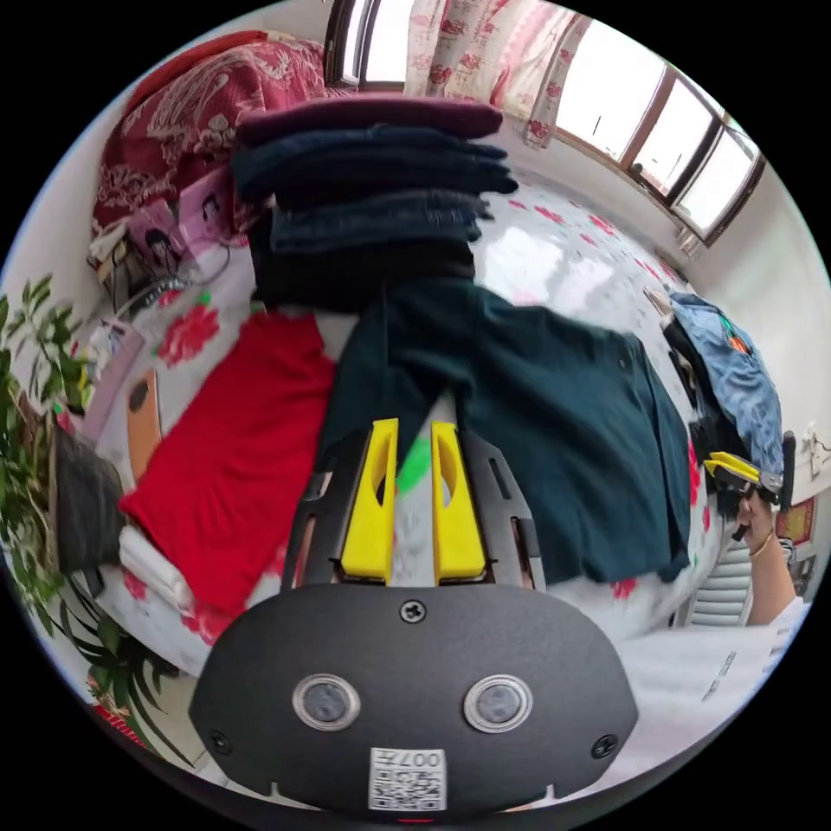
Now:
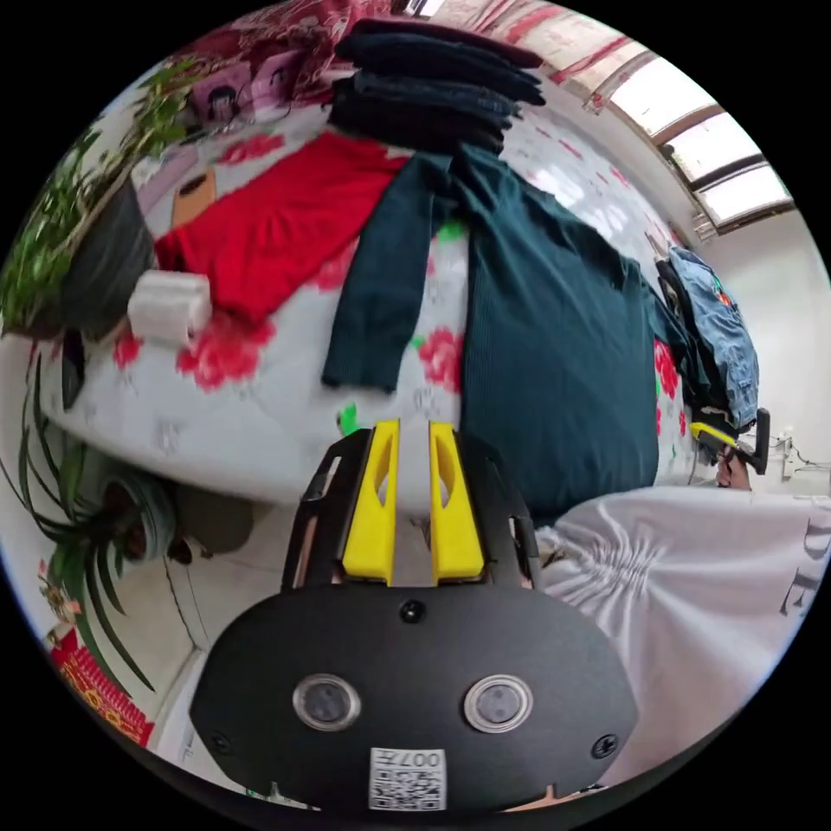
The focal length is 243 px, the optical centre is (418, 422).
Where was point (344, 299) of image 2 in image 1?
hidden
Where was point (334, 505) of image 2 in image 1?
on the gripper
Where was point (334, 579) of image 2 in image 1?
on the gripper
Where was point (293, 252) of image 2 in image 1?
[241, 543]
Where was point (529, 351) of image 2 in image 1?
hidden
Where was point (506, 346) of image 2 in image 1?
hidden
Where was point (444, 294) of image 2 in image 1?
[407, 567]
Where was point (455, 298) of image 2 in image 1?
[420, 567]
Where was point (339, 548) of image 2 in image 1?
on the gripper
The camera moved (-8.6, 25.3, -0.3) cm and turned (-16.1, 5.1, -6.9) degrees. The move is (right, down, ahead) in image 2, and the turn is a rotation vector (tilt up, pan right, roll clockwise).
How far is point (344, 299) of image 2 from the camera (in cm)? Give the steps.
In image 1: hidden, so can't triangulate
Estimated depth: about 24.0 cm
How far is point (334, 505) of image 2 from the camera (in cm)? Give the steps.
In image 1: it moves with the camera, so can't triangulate
Estimated depth: about 7.7 cm
